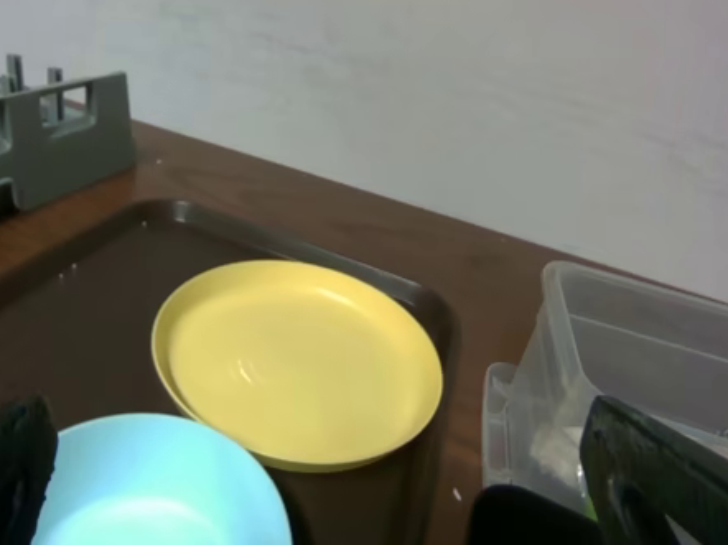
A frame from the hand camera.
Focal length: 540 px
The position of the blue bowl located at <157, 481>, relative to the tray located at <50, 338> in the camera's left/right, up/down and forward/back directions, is 9.3 centimetres to the right, 5.0 centimetres down and 9.0 centimetres back.
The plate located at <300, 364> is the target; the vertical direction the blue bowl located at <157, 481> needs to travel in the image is up.
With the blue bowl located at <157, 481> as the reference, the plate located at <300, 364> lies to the right in the picture.
